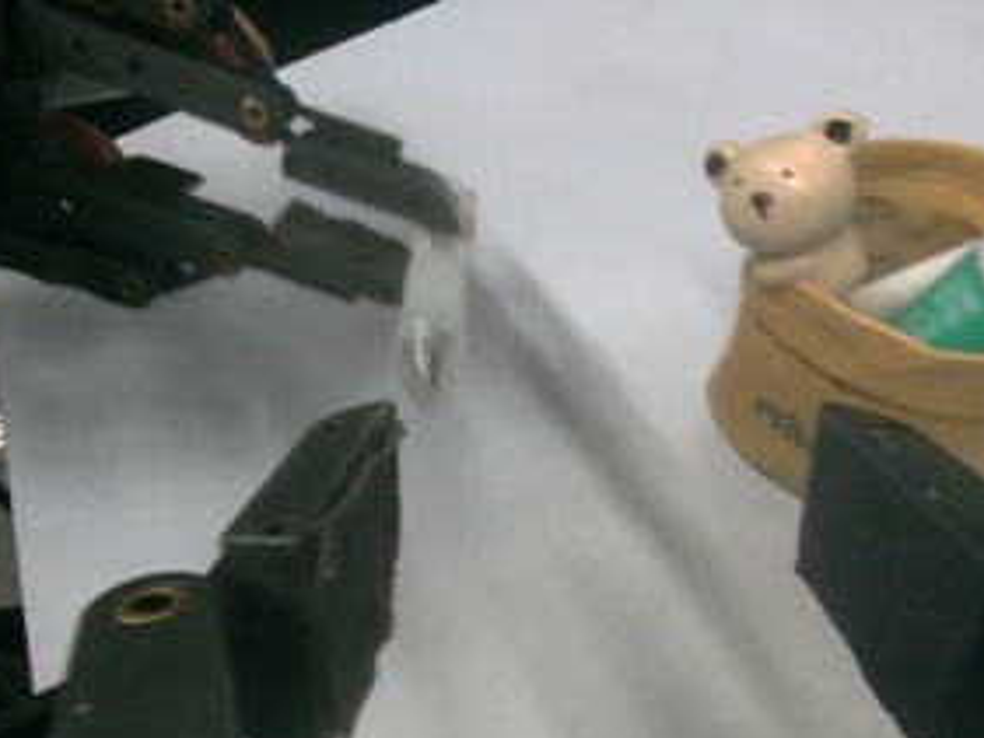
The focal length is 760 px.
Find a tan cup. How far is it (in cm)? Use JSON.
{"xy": [810, 358], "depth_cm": 17.2}
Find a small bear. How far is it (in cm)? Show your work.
Pixel: (782, 176)
Edge pixels: (786, 134), (786, 281)
Size in the image = 281 - 134 = 147 px
Actual size ≈ 3.0 cm
Distance from the camera = focal length × actual size / size in the image = 760 × 3.0 / 147 = 15.5 cm
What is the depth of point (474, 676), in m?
0.205
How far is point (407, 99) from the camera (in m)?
0.386
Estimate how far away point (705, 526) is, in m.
0.219
